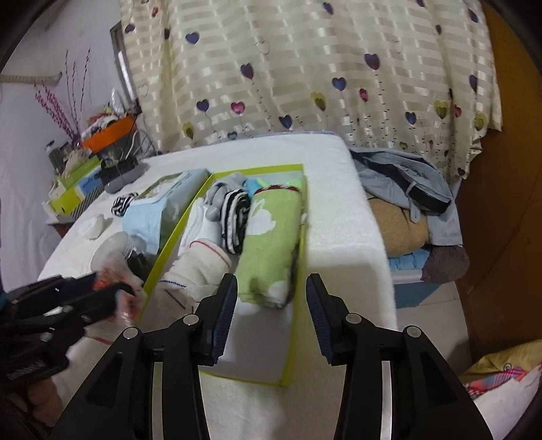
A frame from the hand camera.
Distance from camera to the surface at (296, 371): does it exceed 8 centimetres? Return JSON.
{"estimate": true}

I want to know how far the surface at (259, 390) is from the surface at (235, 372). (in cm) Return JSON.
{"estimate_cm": 2.6}

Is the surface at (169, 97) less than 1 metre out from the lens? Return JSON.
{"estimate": true}

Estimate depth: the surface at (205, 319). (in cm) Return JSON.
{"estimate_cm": 7.9}

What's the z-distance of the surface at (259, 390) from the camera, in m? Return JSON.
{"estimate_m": 0.126}

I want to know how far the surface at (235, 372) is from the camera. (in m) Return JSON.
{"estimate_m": 0.138}

